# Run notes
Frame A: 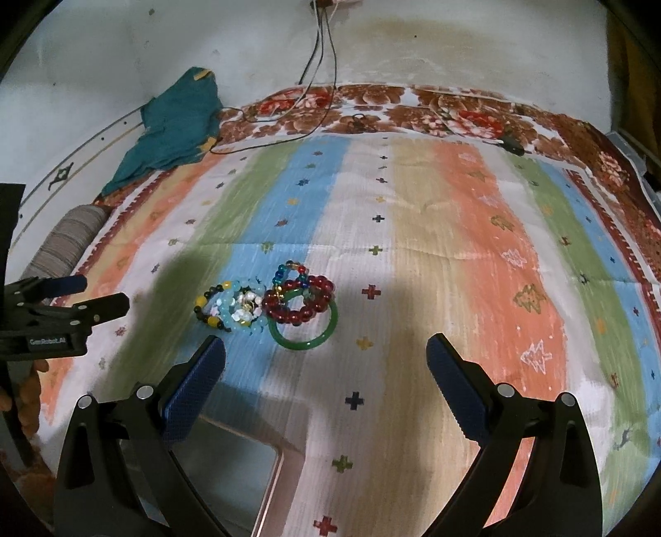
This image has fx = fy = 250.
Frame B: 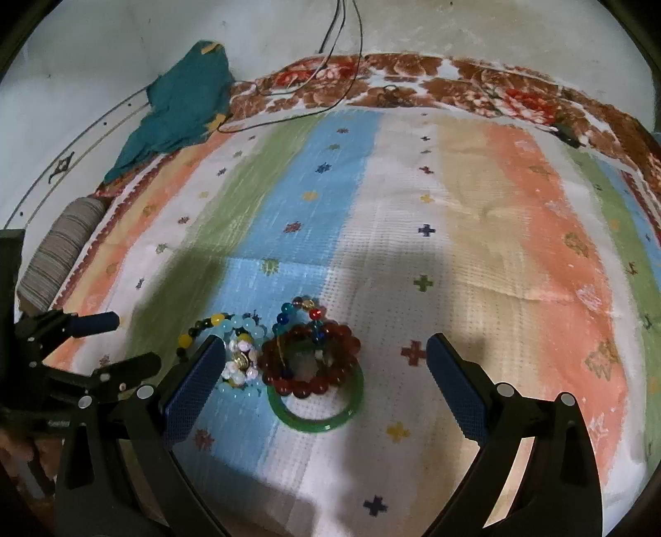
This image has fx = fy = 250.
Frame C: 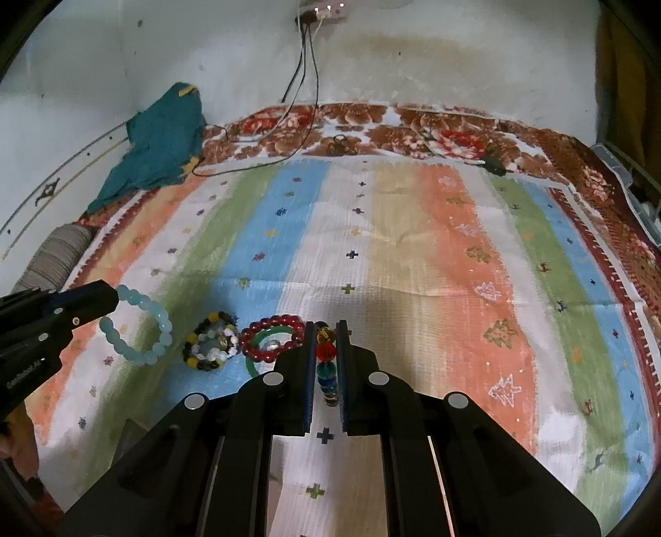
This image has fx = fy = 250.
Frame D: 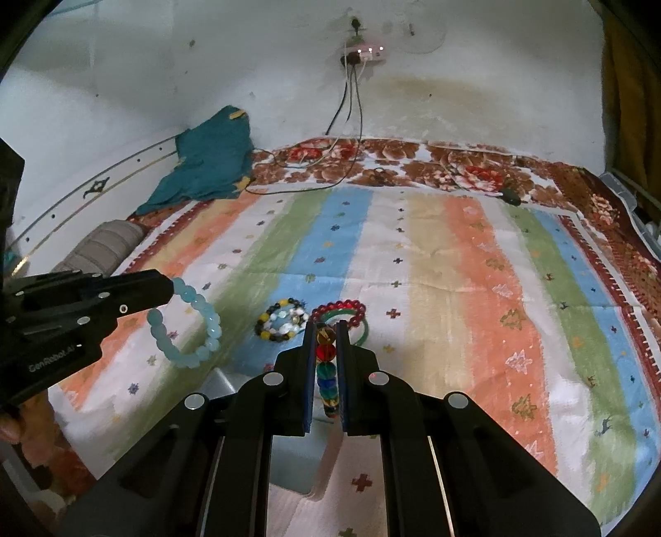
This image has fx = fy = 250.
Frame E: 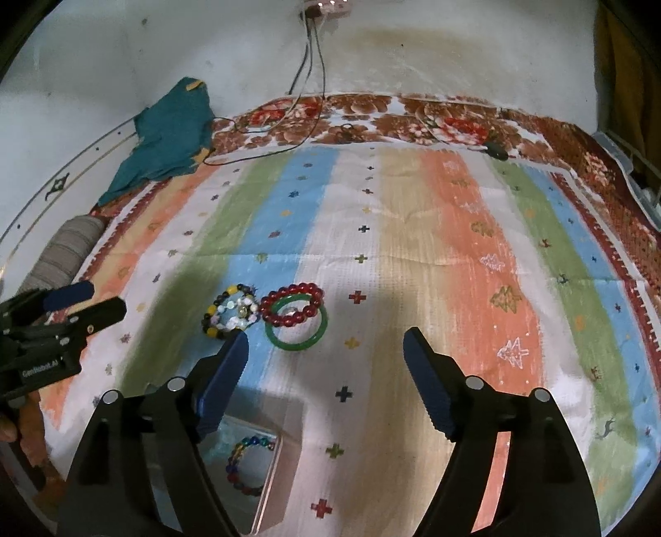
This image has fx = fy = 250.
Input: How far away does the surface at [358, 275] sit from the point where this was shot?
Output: The camera is 12.4 in from the surface at [358, 275].
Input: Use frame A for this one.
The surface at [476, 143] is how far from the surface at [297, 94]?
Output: My estimate is 25.2 in.
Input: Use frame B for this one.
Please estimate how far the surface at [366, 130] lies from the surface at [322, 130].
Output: I'd say 3.2 in.
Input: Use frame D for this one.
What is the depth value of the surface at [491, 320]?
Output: It's about 12.3 in away.
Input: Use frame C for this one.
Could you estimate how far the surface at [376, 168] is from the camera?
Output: It's about 21.4 in away.
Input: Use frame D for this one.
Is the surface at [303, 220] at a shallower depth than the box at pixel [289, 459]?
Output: no
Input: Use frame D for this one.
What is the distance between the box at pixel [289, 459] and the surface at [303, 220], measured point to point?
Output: Looks like 19.6 in.
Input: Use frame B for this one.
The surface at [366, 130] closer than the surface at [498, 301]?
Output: no
